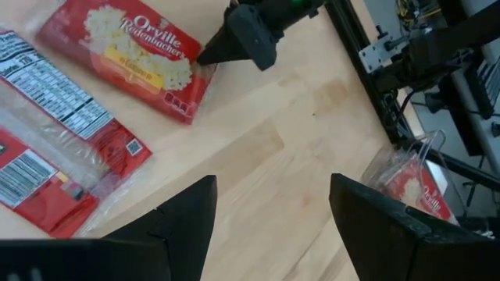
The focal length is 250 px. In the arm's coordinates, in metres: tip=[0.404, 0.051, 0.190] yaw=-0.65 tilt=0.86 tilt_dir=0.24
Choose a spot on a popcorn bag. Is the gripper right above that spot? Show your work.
Popcorn bag: pixel (112, 33)
Going straight down, the gripper lands at: (154, 203)
Error right in the picture: about -0.062 m
Error up in the picture: about 0.166 m
Picture right, in the arm's axes = (cos(yaw), sin(yaw)) = (cos(-0.65), sin(-0.65)) = (0.796, -0.605)
Picture up, in the arm's axes = (-sin(yaw), cos(yaw)) = (0.605, 0.796)
Move = error right * picture right + error up * picture up = -0.062 * (0.796, -0.605) + 0.166 * (0.605, 0.796) = (0.051, 0.170) m
Target = tip + move = (0.404, 0.051) + (0.051, 0.170) = (0.455, 0.221) m
Distance to move = sqrt(0.051^2 + 0.170^2) = 0.177 m
Lined up (within 0.02 m)? 0.177 >= 0.02, so no
